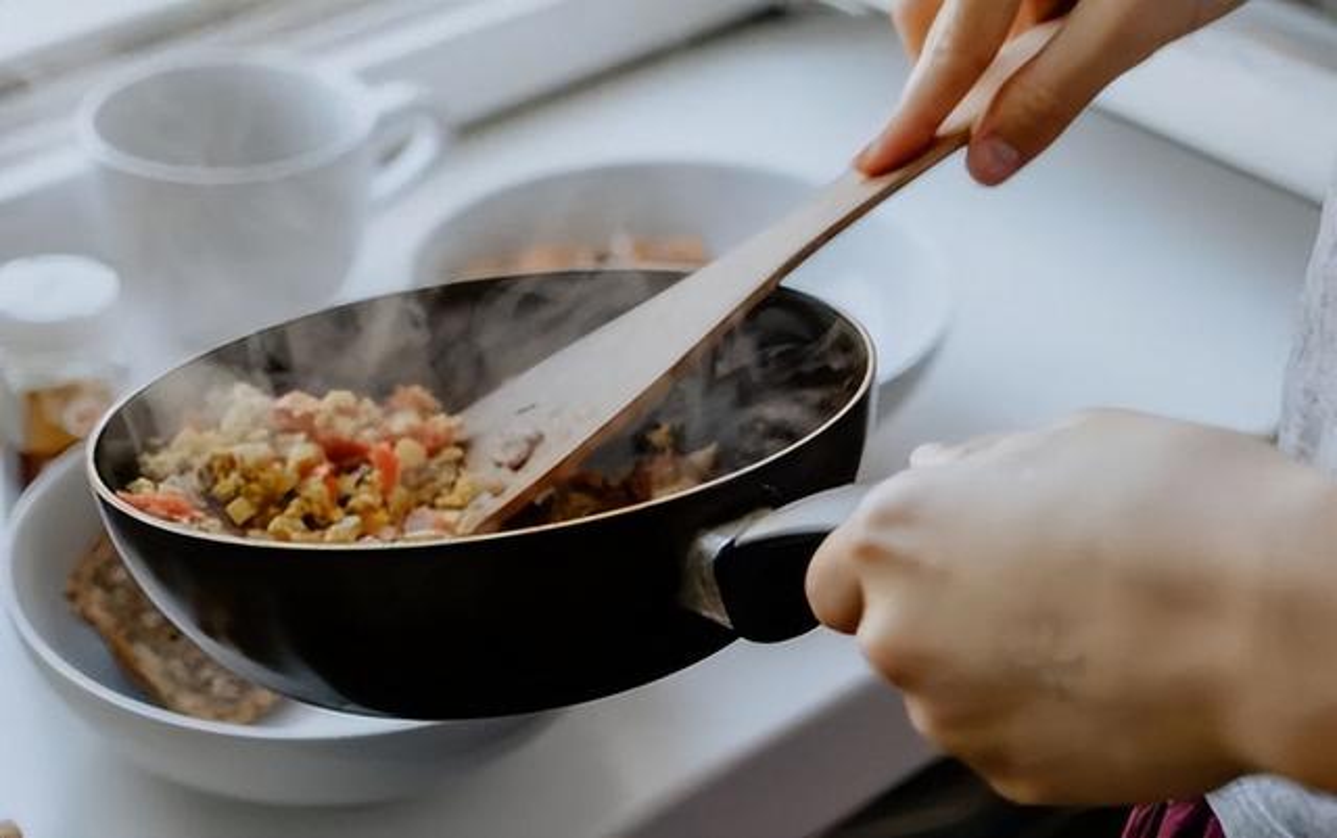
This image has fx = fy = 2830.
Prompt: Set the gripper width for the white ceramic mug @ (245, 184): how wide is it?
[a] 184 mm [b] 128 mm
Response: b

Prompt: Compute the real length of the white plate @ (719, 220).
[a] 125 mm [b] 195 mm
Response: b

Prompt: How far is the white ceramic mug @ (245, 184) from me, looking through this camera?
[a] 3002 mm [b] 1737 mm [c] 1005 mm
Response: c

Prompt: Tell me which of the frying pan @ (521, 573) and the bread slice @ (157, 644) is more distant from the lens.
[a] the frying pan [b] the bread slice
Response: b

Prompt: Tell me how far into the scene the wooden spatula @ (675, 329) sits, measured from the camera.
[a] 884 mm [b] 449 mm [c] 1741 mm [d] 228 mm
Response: a

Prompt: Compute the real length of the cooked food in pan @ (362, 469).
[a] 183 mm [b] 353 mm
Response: a

